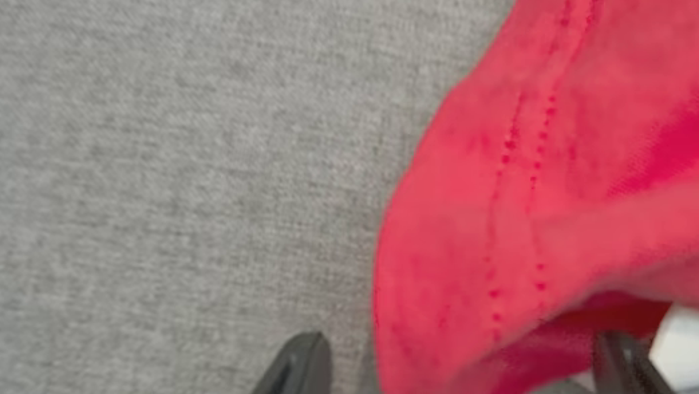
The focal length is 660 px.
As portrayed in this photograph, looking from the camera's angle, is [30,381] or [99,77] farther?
[99,77]

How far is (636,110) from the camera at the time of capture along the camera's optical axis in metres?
0.10

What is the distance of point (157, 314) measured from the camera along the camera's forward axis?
107mm

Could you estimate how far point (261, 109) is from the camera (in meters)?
0.13

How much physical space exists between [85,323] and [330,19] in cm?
7.2

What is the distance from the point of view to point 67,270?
0.360 feet

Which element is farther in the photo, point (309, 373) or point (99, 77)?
point (99, 77)

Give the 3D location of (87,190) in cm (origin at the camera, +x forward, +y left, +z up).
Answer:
(11.7, 4.1, 0.0)

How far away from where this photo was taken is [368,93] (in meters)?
0.13

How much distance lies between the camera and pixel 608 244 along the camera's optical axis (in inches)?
3.16

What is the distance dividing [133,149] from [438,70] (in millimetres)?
57

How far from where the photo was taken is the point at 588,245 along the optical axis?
0.263ft

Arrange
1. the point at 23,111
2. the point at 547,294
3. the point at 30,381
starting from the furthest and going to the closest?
the point at 23,111 → the point at 30,381 → the point at 547,294

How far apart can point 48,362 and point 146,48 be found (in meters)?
0.06

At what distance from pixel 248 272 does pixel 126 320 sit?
19 mm

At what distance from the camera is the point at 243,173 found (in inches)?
4.70

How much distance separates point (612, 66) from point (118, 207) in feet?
0.27

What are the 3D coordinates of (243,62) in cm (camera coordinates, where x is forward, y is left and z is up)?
(13.1, 1.9, 2.4)

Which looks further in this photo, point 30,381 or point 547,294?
point 30,381

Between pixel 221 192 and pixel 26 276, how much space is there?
0.03 m

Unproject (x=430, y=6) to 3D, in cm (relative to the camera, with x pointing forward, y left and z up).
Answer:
(14.2, -1.7, 3.9)

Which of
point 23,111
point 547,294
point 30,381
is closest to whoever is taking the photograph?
point 547,294

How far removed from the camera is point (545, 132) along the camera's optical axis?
9.7 cm
